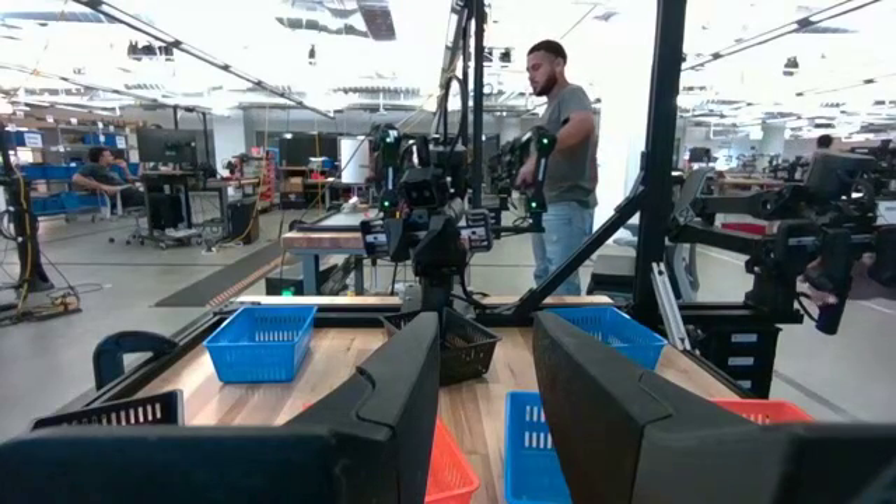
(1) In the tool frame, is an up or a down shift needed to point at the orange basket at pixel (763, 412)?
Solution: down
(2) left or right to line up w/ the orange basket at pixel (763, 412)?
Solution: right
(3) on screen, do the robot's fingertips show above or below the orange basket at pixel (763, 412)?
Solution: above
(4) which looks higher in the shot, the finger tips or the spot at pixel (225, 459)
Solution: the finger tips
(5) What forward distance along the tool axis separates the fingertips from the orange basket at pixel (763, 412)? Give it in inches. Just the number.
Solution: 9.1
